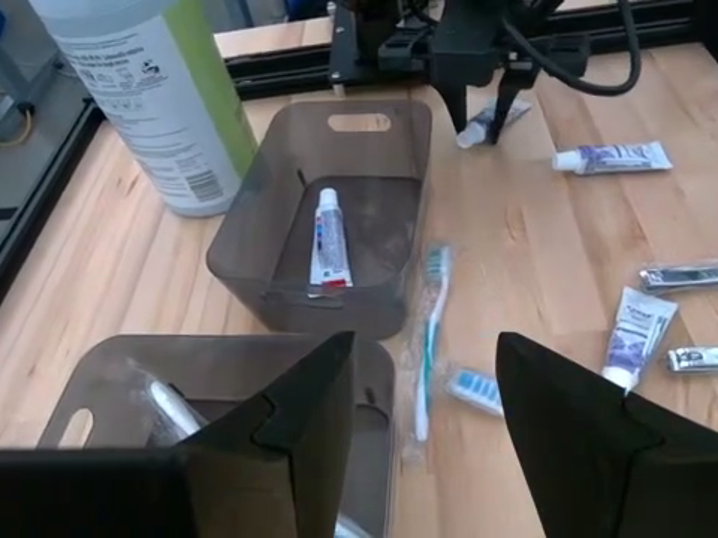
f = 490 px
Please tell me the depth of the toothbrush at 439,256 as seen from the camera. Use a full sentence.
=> From where the picture was taken, the toothbrush at 439,256 is about 39.5 centimetres away.
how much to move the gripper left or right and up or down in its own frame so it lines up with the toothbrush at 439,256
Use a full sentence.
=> The sideways and vertical offset from the gripper's axis to the toothbrush at 439,256 is 3.2 centimetres to the right and 6.6 centimetres down.
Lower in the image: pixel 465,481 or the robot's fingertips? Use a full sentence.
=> In the image, pixel 465,481 appears lower than the robot's fingertips.
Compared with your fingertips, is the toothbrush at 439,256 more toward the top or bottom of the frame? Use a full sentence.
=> The toothbrush at 439,256 is closer to the top edge than the fingertips.
